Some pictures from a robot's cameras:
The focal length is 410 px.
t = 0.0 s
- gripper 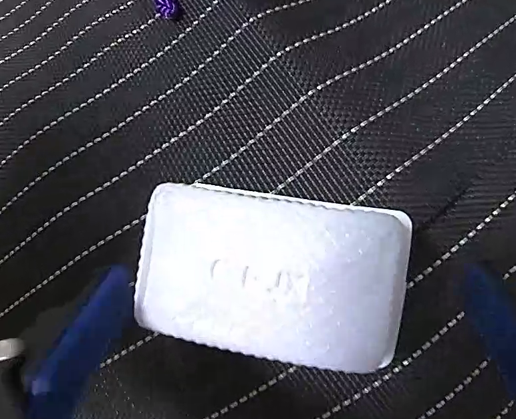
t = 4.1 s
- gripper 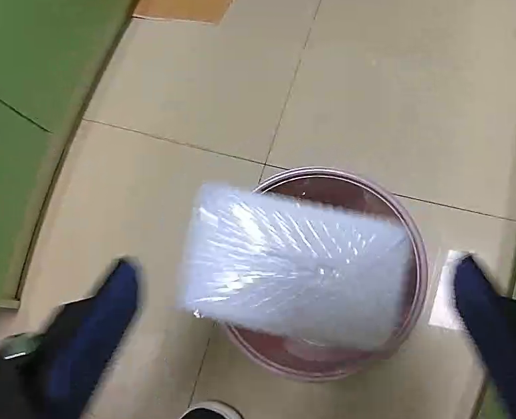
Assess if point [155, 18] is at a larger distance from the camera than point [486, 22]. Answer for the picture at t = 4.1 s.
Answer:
Yep
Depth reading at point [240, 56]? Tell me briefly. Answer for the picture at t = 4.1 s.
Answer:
Roughly 80.3 cm from the viewpoint.
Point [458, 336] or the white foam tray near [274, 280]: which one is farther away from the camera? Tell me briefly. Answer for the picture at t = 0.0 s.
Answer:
Point [458, 336] is deeper.
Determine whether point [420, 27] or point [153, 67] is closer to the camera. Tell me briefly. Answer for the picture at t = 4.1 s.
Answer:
Point [420, 27] is closest.
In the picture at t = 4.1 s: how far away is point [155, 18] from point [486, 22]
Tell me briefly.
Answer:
Estimated: 75.2 cm.
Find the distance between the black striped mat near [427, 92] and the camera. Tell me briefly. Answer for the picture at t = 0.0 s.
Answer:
I'd estimate 14.1 cm.
